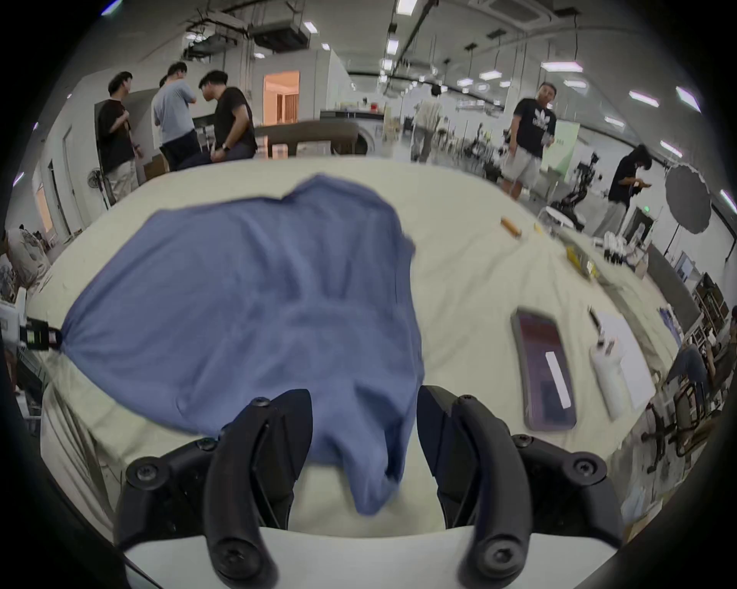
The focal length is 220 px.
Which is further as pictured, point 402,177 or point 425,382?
point 402,177

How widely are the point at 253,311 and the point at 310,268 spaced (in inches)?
3.85

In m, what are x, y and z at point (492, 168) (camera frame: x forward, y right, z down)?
(3.546, 2.563, -2.631)

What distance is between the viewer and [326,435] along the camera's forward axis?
0.491 feet

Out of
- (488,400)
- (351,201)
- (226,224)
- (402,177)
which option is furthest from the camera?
(402,177)

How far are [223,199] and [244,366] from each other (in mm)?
494

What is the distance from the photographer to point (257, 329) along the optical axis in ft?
0.72

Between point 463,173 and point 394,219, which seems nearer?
point 394,219

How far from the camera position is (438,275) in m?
0.30

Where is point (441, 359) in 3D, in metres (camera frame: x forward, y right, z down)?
(0.210, 0.075, 0.066)

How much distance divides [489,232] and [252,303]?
0.48 m

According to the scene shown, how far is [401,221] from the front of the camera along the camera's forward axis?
40.9 centimetres

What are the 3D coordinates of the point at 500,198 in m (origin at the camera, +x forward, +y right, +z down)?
(0.696, 0.511, -0.375)

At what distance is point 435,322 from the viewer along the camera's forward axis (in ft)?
0.80

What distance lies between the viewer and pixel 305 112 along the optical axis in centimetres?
471.1

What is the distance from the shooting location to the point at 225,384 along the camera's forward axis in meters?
0.17

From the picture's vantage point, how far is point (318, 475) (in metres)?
0.13

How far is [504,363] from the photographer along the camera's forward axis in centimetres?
20.9

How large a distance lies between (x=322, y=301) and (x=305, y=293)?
25 mm

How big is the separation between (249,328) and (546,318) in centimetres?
39.0

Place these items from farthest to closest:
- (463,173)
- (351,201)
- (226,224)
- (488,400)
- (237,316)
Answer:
(463,173)
(351,201)
(226,224)
(237,316)
(488,400)

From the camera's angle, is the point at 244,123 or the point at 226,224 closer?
the point at 226,224

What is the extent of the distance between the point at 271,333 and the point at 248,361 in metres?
0.04
